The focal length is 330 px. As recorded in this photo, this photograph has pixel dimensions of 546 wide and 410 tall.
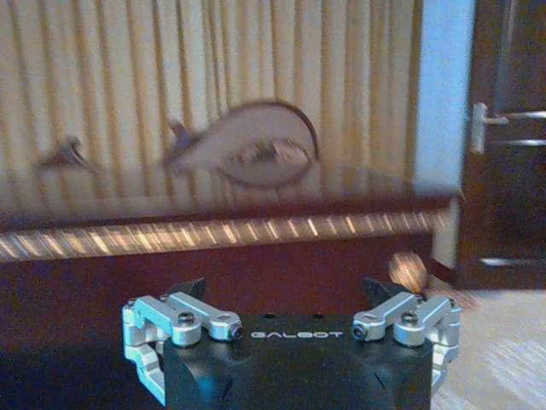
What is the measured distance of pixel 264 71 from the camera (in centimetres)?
224.3

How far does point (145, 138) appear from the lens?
2245 millimetres

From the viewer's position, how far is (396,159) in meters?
2.475
